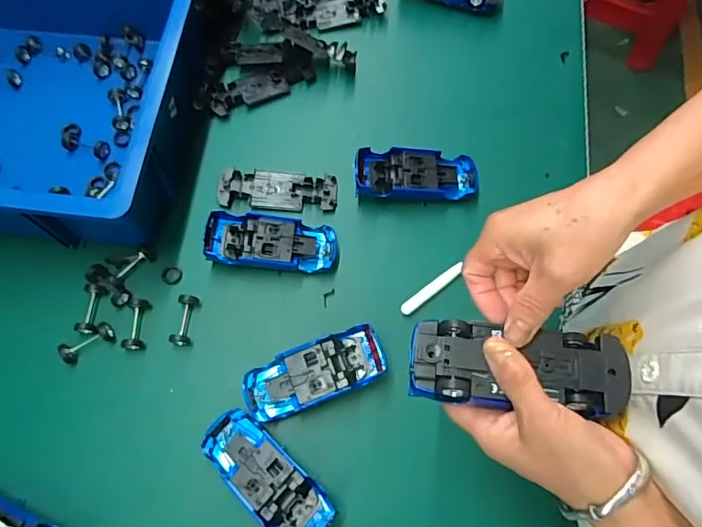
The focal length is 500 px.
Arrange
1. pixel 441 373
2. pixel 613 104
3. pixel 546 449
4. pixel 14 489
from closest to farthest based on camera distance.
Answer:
pixel 546 449 → pixel 441 373 → pixel 14 489 → pixel 613 104

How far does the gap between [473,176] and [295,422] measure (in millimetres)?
316

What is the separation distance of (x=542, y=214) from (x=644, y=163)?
6.1cm

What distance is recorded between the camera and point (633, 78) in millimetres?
1602

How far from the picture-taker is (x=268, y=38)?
0.638 m

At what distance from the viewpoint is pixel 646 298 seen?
1.069 ft

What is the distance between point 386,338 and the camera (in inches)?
19.41

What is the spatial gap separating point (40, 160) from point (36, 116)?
6.3 centimetres

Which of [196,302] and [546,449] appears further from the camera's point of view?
[196,302]

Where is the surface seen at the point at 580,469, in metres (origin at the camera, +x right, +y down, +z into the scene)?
(0.122, 0.109, 0.268)

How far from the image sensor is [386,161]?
535 mm

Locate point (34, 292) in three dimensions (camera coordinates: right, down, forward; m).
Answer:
(-0.330, 0.031, 0.511)

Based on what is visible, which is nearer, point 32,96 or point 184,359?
point 184,359

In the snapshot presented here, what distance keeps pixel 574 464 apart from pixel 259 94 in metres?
0.508

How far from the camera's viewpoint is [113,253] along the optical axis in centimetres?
52.2

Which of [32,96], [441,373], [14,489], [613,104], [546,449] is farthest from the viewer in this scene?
[613,104]

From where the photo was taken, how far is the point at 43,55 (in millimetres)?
628

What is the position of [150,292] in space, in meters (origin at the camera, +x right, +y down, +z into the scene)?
(-0.205, 0.030, 0.505)

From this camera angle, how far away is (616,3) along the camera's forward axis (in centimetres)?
148.4

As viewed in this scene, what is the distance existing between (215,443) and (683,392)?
362mm

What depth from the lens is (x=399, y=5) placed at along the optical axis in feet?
2.148

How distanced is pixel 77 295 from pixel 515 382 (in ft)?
1.416

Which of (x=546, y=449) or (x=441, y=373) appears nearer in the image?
(x=546, y=449)
